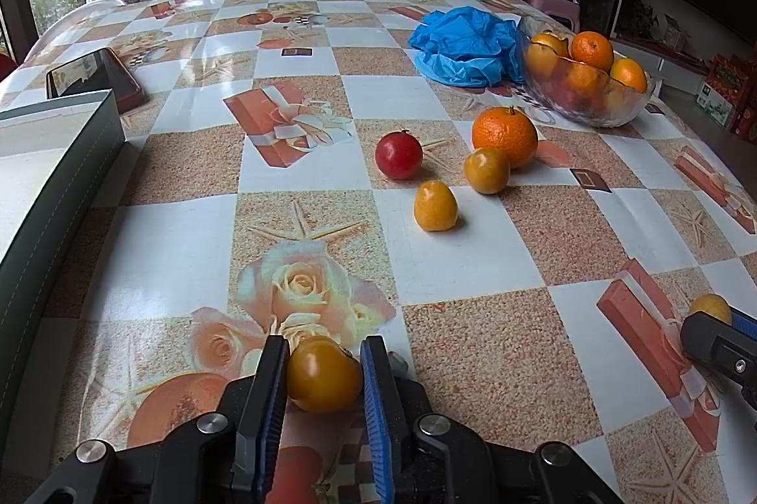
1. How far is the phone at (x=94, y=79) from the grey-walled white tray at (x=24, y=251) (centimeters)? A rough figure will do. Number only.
22
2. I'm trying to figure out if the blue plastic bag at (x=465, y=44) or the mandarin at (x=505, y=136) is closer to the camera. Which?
mandarin
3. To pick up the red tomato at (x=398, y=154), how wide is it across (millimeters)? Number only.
24
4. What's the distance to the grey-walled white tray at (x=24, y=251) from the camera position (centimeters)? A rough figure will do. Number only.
12
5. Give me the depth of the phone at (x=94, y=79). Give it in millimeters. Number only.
274
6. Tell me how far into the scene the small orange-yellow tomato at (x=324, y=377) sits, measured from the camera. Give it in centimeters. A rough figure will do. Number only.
11
